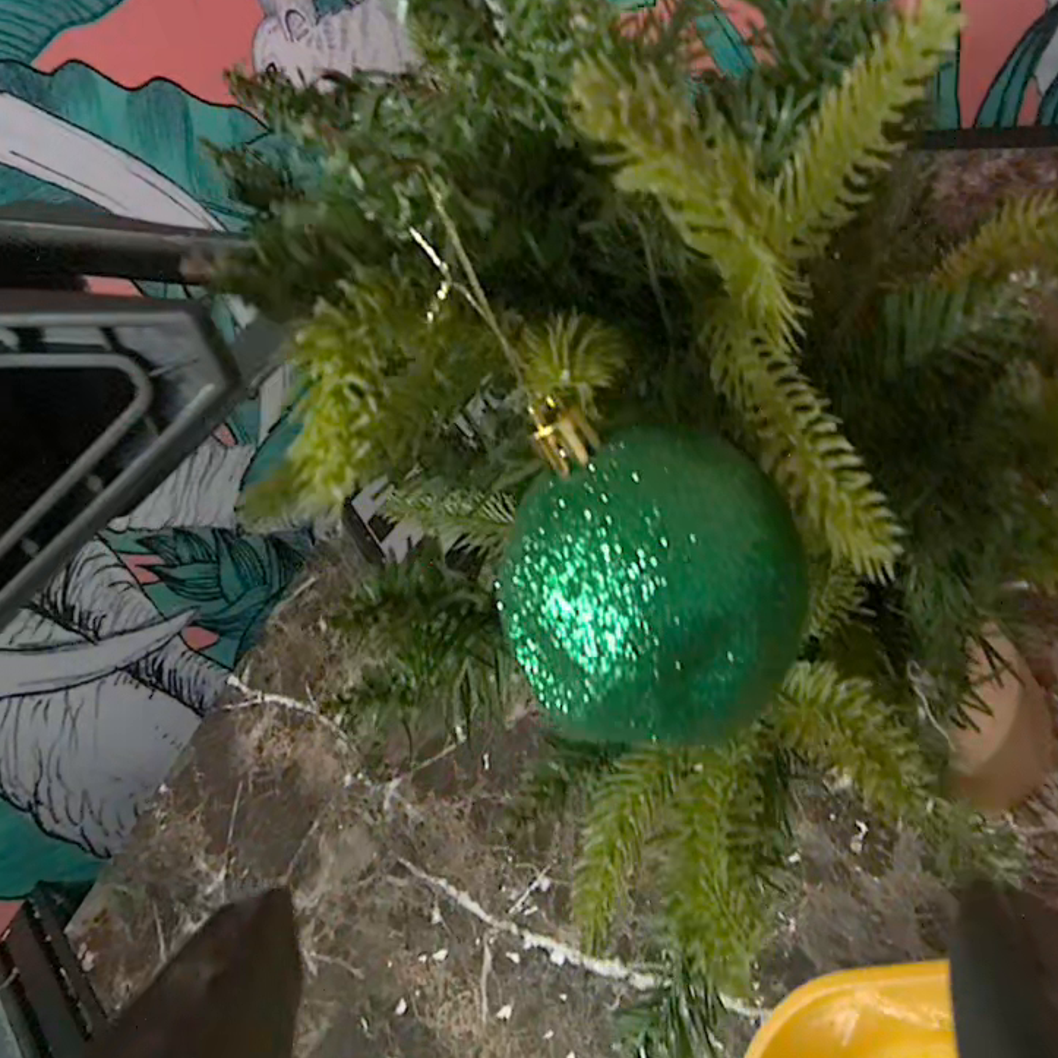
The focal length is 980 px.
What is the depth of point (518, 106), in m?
0.20
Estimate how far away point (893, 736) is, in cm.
22.2
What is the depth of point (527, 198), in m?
0.20
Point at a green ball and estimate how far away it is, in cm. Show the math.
Position in the image: (654, 562)
Endpoints: (499, 586), (807, 586)
Apparent size = 807 - 499 = 308 px
Physical size: about 5.3 cm
Distance = focal length * physical size / apparent size = 980 * 5.3 / 308 = 16.9 cm
